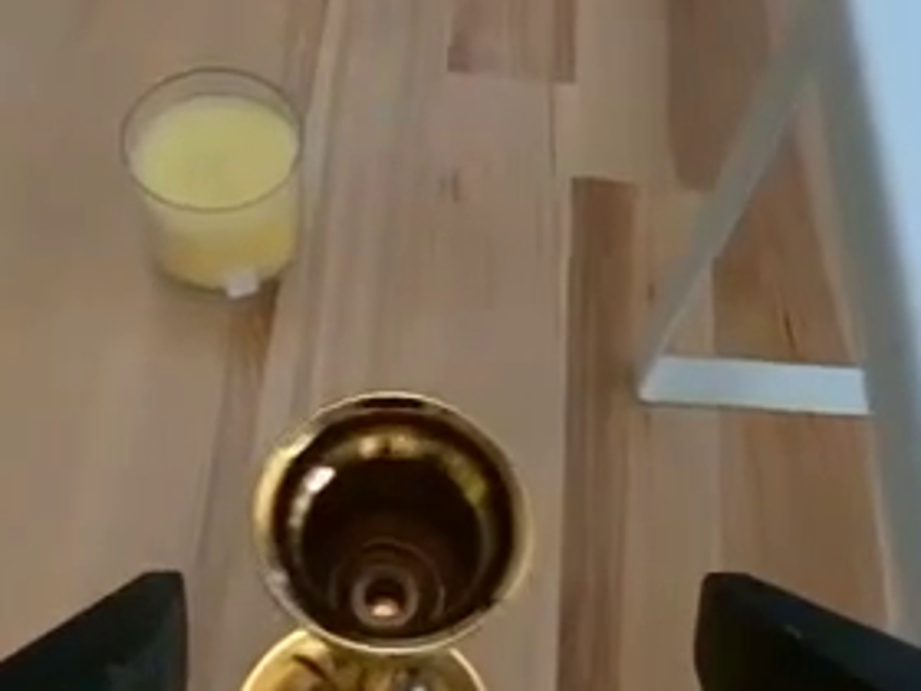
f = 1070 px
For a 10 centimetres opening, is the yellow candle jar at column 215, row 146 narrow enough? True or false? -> True.
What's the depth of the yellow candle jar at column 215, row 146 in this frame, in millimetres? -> ~296 millimetres.
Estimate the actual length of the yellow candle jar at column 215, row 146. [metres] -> ~0.062 metres.
